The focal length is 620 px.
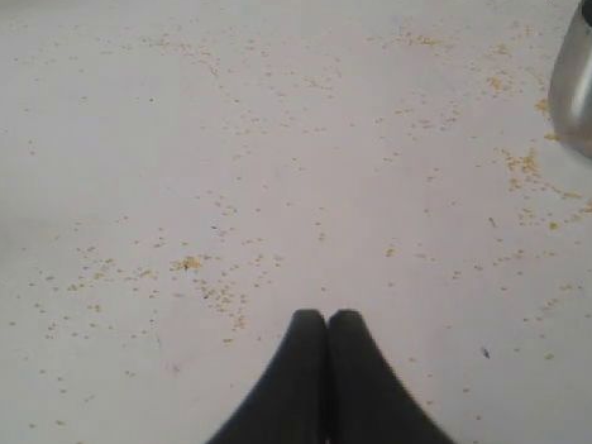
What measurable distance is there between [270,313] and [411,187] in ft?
0.355

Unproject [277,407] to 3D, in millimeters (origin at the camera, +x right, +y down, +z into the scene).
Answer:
(-2, 24, 83)

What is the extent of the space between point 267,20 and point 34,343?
0.301m

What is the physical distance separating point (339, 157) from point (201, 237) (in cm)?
9.4

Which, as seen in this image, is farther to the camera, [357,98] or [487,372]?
[357,98]

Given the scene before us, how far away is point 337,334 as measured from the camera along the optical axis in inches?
4.12

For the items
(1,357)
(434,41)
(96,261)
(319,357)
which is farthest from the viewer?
(434,41)

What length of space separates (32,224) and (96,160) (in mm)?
56

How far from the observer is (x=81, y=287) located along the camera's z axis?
30.6 centimetres

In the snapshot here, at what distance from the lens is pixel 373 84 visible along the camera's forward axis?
40.8 cm

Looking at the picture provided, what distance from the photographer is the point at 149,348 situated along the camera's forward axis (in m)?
0.277

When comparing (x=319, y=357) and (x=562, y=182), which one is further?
(x=562, y=182)

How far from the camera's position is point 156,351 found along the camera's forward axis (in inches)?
10.88

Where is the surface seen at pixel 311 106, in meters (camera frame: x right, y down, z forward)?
(0.010, -0.074, 0.395)

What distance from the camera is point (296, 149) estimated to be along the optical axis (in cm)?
36.6

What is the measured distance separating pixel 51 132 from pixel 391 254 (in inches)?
9.19

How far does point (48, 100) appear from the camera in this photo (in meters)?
0.424

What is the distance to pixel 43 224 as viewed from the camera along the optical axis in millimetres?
338

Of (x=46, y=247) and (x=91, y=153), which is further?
(x=91, y=153)

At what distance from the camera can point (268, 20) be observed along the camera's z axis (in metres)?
0.479

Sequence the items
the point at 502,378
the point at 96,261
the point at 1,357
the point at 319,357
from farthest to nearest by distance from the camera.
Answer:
1. the point at 96,261
2. the point at 1,357
3. the point at 502,378
4. the point at 319,357

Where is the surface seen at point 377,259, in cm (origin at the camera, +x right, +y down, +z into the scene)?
(4.0, 1.8, 30.2)

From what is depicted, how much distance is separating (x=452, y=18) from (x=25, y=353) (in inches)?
14.16
